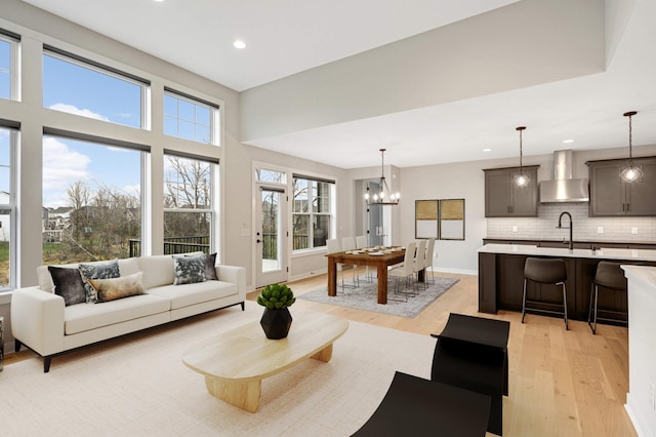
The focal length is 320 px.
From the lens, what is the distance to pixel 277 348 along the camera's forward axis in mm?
2326

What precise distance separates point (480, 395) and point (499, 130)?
4.42 m

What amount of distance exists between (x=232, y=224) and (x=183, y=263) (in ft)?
4.68

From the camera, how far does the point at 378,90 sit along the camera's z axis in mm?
4281

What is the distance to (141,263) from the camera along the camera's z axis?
3.96 meters

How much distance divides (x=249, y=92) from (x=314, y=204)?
2.95m

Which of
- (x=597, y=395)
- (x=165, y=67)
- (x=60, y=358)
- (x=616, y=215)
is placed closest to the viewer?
(x=597, y=395)

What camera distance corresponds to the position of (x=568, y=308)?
4145 mm

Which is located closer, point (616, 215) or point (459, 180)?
point (616, 215)

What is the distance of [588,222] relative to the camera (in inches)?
245

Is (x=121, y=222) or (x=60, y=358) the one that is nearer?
(x=60, y=358)

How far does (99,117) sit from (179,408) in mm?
3610

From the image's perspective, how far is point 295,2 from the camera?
329 centimetres

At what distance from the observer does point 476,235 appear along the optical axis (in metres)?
7.35

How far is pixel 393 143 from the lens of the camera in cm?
576

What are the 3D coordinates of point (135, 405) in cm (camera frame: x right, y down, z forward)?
(-132, 128, 221)

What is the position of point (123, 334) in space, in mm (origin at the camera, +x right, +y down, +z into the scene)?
(-2015, 1146, 3174)

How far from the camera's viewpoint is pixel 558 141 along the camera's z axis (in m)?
5.49

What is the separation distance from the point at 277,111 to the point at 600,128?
489 cm

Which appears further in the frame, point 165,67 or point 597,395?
point 165,67

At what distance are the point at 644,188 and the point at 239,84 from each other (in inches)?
284

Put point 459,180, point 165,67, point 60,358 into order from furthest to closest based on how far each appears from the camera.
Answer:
point 459,180 → point 165,67 → point 60,358

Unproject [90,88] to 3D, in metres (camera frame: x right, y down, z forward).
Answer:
(-2.91, -1.59, 3.95)
